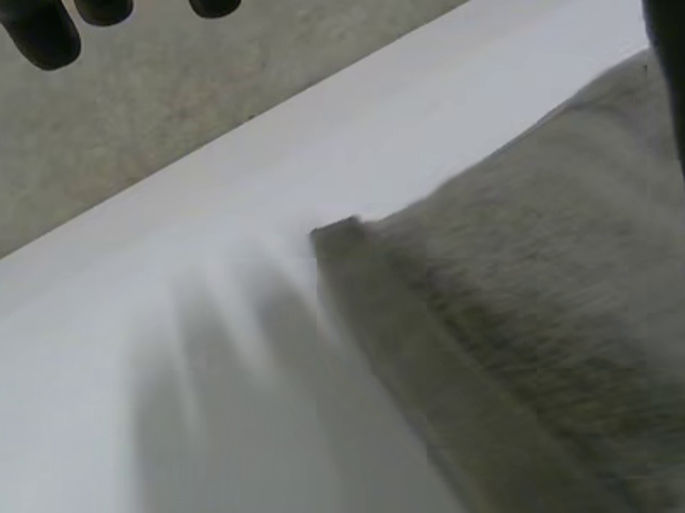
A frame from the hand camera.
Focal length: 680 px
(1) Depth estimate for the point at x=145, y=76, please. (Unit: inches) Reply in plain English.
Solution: Looking through the camera, the point at x=145, y=76 is about 19.9 in away.
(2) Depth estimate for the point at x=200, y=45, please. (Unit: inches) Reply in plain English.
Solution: Looking through the camera, the point at x=200, y=45 is about 20.3 in away.
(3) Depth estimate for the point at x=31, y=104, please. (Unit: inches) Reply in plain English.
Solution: Looking through the camera, the point at x=31, y=104 is about 18.8 in away.
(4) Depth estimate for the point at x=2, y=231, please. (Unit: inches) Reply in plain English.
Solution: Looking through the camera, the point at x=2, y=231 is about 19.3 in away.
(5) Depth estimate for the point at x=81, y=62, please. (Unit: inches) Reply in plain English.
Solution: Looking through the camera, the point at x=81, y=62 is about 19.1 in away.
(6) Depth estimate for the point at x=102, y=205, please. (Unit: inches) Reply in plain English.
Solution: Looking through the camera, the point at x=102, y=205 is about 20.2 in away.
